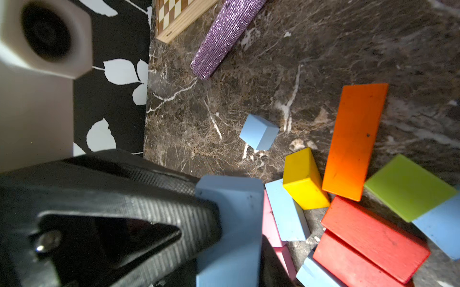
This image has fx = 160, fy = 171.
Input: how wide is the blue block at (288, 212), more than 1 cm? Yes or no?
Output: Yes
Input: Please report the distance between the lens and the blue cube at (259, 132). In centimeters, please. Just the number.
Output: 18.3
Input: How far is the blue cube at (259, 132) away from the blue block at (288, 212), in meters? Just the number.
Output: 0.087
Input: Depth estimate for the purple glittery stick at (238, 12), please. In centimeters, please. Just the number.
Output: 20.2
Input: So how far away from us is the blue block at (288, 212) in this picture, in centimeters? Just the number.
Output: 17.3
